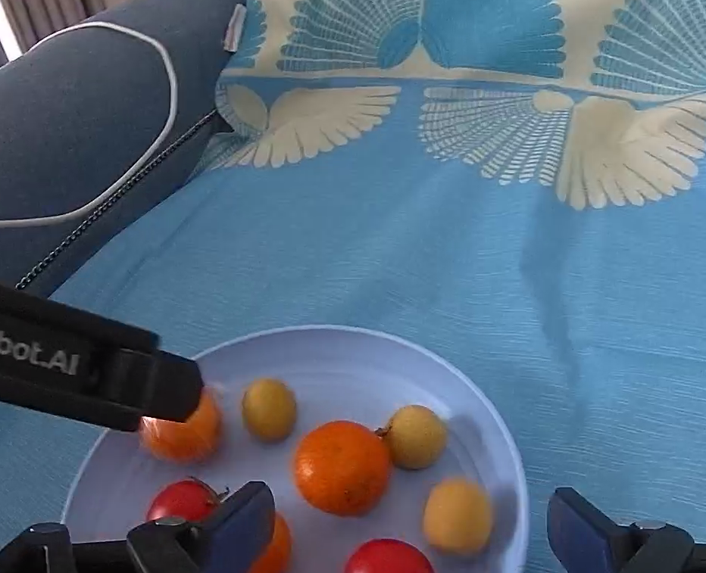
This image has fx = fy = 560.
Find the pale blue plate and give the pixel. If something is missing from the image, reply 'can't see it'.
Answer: 493,437
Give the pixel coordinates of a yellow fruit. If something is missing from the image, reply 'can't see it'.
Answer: 458,515
